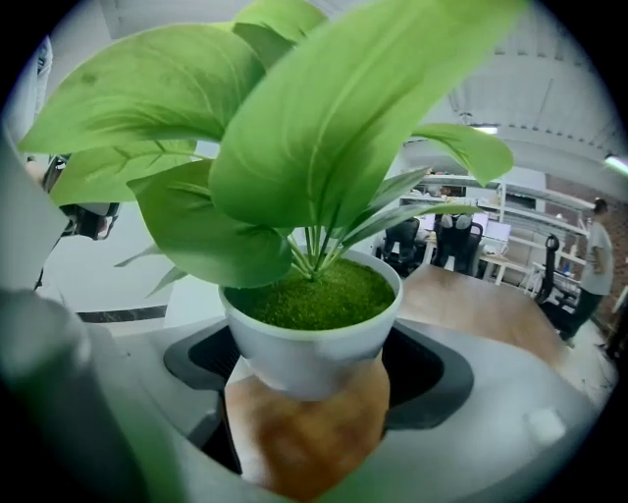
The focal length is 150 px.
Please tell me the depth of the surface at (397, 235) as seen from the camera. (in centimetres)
183.4 centimetres
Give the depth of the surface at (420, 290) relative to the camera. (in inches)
15.6 inches
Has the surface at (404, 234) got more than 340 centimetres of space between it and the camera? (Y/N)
N
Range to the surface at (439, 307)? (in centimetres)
30.3 centimetres
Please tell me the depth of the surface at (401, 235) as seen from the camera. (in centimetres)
179.4 centimetres
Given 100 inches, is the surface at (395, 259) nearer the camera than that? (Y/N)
Y
